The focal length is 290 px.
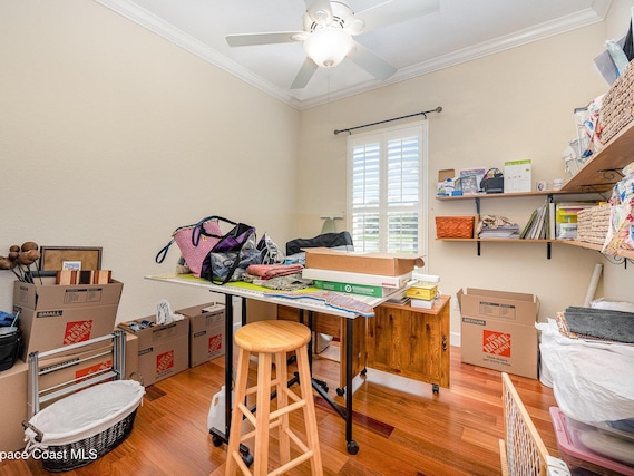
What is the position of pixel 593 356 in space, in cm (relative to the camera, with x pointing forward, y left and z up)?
(99, -88, -38)

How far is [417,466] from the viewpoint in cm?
146

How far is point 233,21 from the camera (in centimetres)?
244

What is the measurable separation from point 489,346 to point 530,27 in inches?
108

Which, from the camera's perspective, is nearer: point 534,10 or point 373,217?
point 534,10

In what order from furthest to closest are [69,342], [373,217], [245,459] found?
1. [373,217]
2. [69,342]
3. [245,459]

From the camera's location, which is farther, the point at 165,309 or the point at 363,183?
the point at 363,183

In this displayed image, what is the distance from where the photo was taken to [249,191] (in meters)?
3.39

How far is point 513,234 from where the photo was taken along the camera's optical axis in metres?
2.65

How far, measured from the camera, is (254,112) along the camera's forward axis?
3456 millimetres

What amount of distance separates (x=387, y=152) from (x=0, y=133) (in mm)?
3238

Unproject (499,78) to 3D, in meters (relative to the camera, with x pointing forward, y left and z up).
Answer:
(2.83, -1.70, 1.49)

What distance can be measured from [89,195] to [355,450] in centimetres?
242

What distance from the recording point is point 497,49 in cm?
282

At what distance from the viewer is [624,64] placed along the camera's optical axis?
1.05m

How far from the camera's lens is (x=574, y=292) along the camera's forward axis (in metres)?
2.55

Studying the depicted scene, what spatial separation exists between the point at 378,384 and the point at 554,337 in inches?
54.2

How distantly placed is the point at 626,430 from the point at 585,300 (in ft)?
6.52

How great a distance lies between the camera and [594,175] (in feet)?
5.55

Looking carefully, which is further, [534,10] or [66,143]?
[534,10]

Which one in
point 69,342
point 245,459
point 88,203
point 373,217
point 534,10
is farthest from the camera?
point 373,217

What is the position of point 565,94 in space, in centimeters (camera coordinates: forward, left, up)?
(256, -207, 120)

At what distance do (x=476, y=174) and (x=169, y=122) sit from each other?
2870 mm
